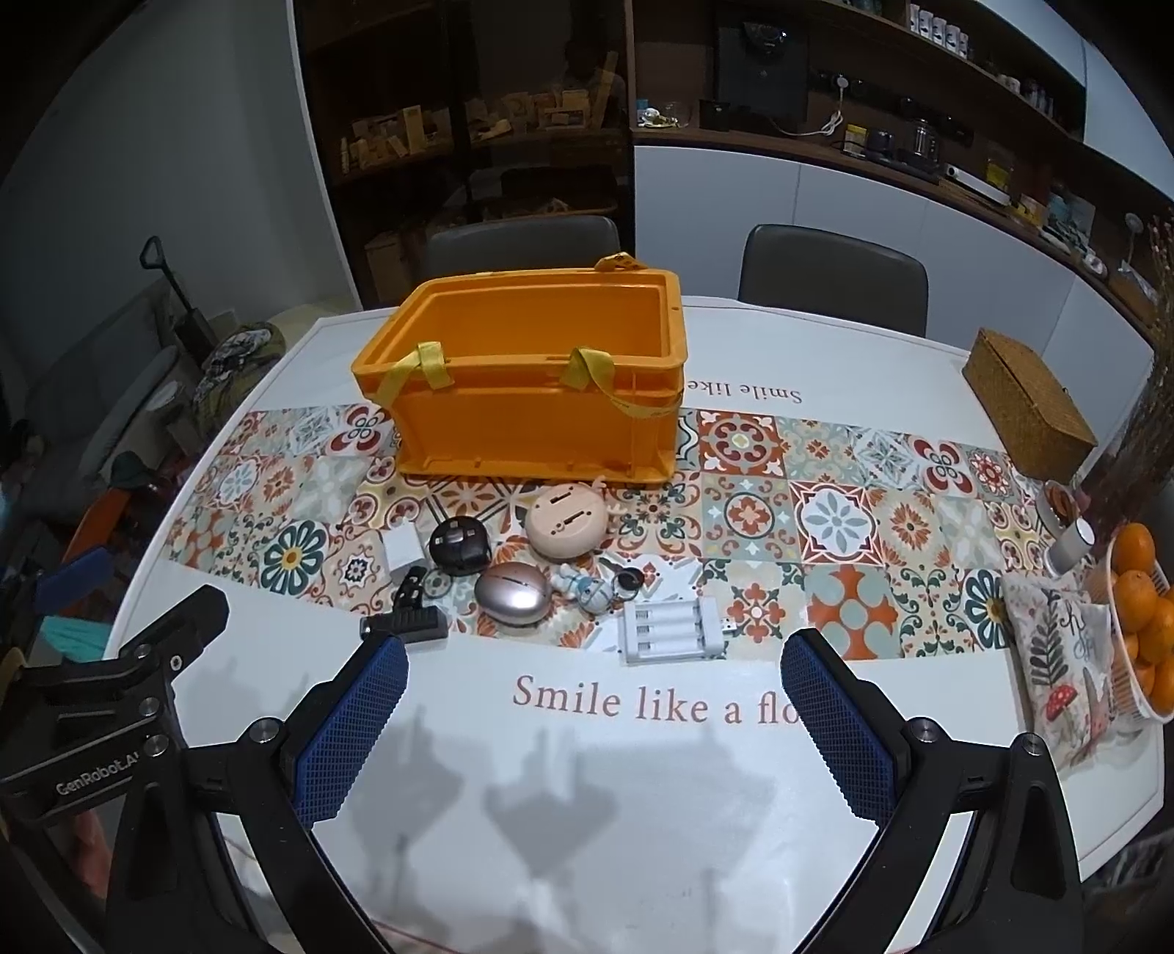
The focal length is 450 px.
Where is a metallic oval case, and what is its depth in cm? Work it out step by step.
Location: (513, 595)
Endpoints: (474, 594), (551, 594)
Apparent size = 551 - 474 = 77 px
Physical size: about 6.2 cm
Distance from the camera = focal length * physical size / apparent size = 450 * 6.2 / 77 = 36.2 cm
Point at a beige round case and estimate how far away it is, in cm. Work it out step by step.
Location: (565, 521)
Endpoints: (527, 536), (607, 504)
Apparent size = sqrt((607 - 527)^2 + (536 - 504)^2) = 86 px
Physical size: about 7.2 cm
Distance from the camera = focal length * physical size / apparent size = 450 * 7.2 / 86 = 37.7 cm
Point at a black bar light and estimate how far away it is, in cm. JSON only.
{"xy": [408, 624], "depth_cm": 32.7}
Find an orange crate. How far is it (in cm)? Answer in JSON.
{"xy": [529, 410], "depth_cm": 37.7}
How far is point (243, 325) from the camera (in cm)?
112.0
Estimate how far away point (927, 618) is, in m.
0.326
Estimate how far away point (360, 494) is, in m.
0.451
